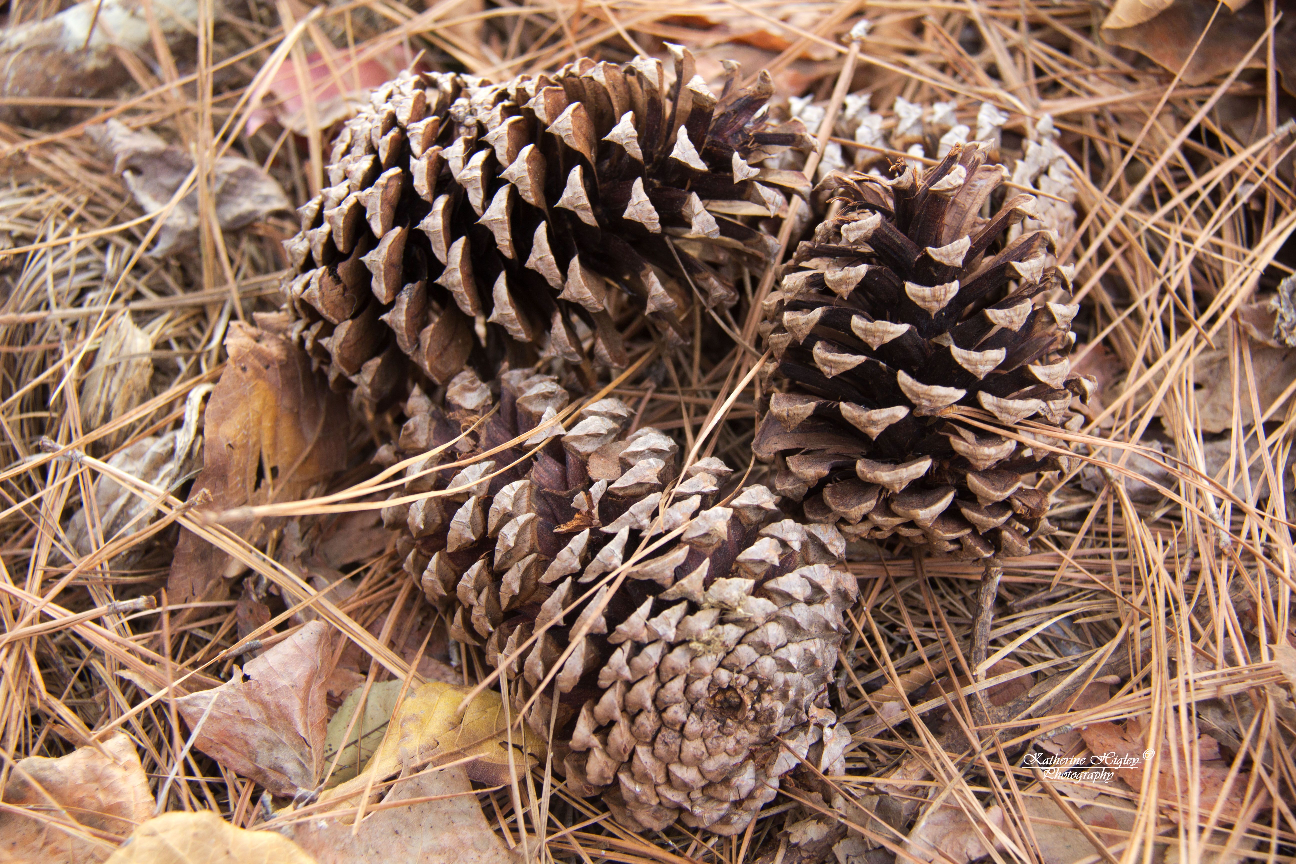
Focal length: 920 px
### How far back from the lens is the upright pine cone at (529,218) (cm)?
21.0 centimeters

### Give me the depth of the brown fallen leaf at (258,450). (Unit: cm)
22.7 centimeters

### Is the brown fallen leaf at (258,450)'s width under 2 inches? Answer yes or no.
yes

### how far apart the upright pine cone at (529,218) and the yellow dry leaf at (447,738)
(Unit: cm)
11.6 centimeters

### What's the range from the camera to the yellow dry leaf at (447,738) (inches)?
7.7 inches

